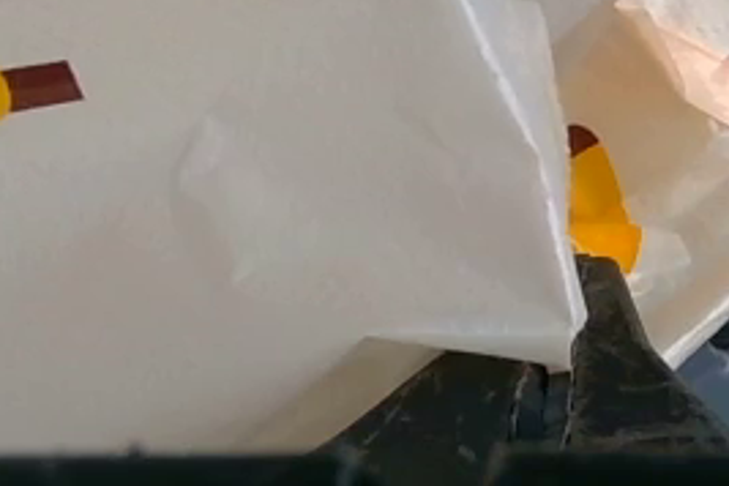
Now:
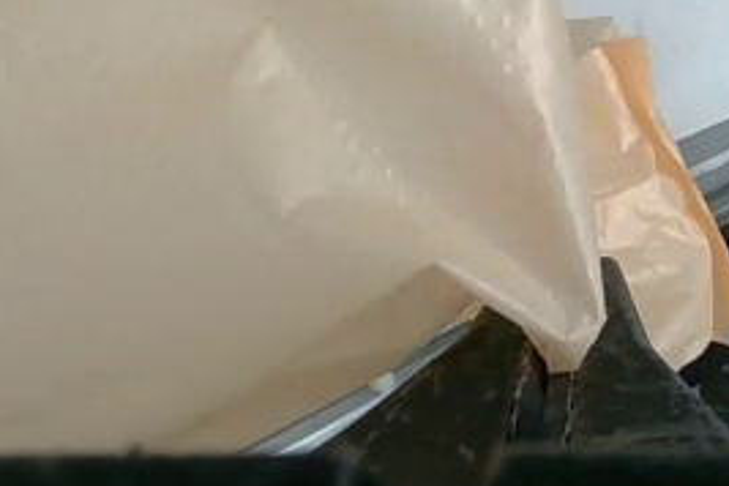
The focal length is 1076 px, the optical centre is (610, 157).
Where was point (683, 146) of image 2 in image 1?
hidden
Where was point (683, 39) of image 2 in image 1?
out of view
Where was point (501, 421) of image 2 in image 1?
on the gripper
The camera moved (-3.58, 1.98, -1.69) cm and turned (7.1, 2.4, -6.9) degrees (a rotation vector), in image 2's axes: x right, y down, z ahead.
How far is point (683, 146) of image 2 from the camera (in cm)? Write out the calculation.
In image 1: hidden, so can't triangulate
Depth ≈ 51.0 cm
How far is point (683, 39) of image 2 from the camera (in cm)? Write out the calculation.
In image 1: out of view, so can't triangulate
Depth ≈ 48.6 cm
